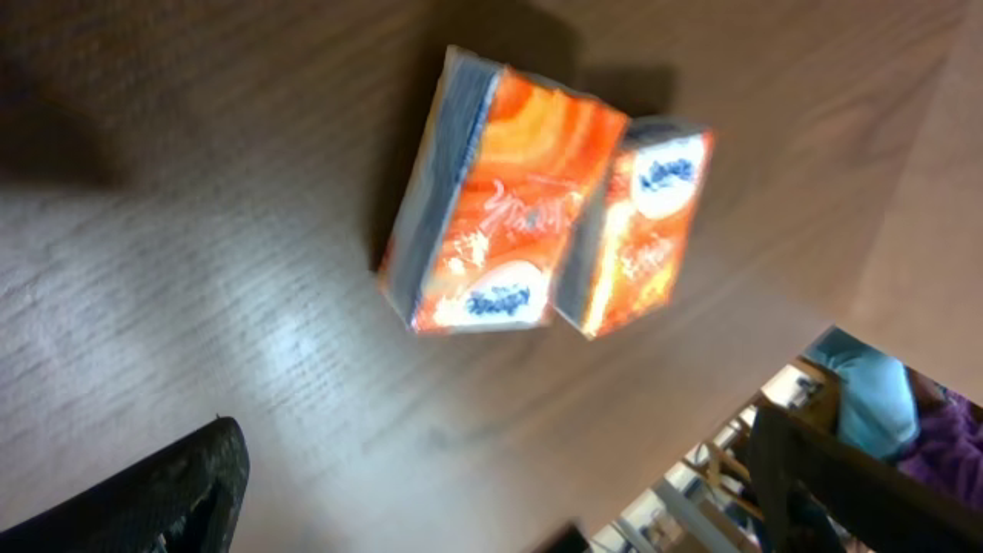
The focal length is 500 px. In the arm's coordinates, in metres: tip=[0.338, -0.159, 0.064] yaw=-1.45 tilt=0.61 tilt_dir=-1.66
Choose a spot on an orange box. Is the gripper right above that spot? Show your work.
Orange box: pixel (519, 137)
Where the gripper would land: (343, 278)
Offset right in the picture ~ 0.042 m
Offset up in the picture ~ 0.042 m
Picture right, in the arm's axes = (cos(yaw), sin(yaw)) = (cos(-1.45), sin(-1.45)) = (0.121, -0.993)
Picture up, in the arm's axes = (-sin(yaw), cos(yaw)) = (0.993, 0.121)
Move = offset right * picture right + offset up * picture up = 0.042 * (0.121, -0.993) + 0.042 * (0.993, 0.121) = (0.047, -0.037) m
New position = tip + move = (0.338, -0.159) + (0.047, -0.037) = (0.385, -0.196) m
Length of the move = sqrt(0.047**2 + (-0.037)**2) = 0.060 m
Lined up (within 0.02 m)? 0.060 >= 0.02, so no
